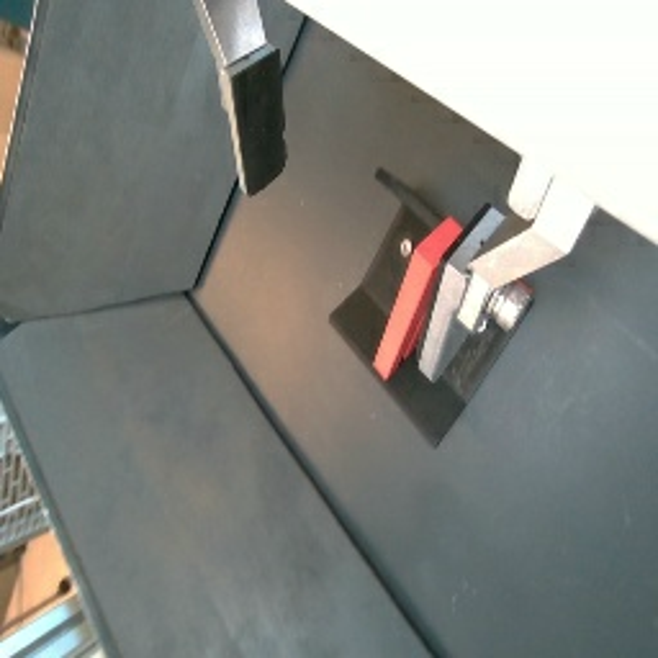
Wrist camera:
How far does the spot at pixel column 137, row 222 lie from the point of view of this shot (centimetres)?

44.1cm

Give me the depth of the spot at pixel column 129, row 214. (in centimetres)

43.6cm

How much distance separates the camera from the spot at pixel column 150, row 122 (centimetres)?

40.3cm

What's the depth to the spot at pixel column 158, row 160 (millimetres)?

418mm

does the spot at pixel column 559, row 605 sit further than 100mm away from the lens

yes

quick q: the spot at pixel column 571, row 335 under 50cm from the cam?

yes

